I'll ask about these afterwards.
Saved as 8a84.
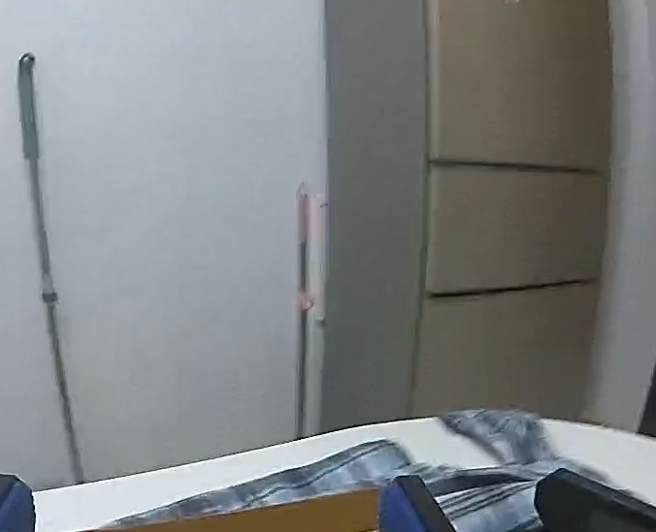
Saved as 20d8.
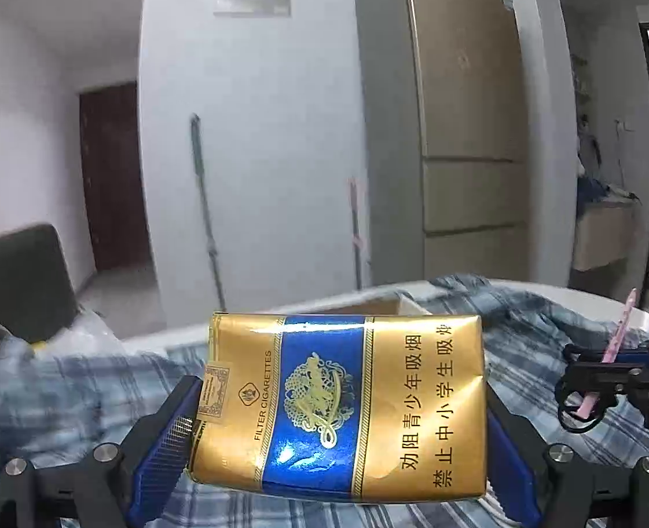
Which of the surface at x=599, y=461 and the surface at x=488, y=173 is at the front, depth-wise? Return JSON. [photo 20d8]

{"answer": "surface at x=599, y=461"}

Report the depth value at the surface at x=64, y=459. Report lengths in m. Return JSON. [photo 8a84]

{"answer_m": 1.37}

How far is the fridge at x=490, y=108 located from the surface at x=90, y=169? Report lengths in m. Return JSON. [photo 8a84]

{"answer_m": 0.87}

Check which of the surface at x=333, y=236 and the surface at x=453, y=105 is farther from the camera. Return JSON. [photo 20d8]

{"answer": "surface at x=333, y=236"}

